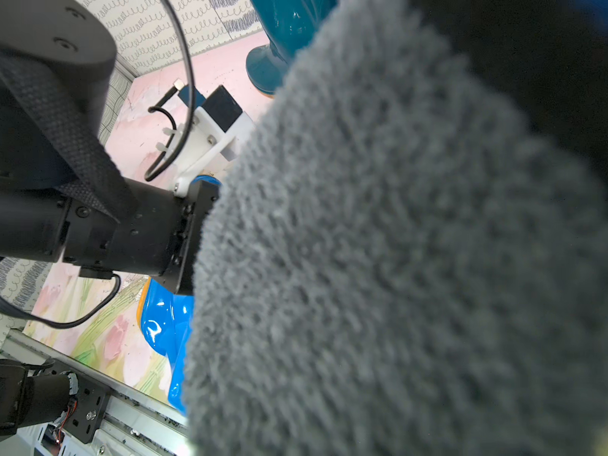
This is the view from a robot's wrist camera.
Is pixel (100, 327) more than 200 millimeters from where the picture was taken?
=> Yes.
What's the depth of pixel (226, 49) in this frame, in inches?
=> 25 inches.
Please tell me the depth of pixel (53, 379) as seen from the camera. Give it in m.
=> 0.38 meters.
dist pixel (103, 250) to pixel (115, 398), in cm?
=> 40 centimeters.
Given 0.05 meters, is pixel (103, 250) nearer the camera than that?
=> No.
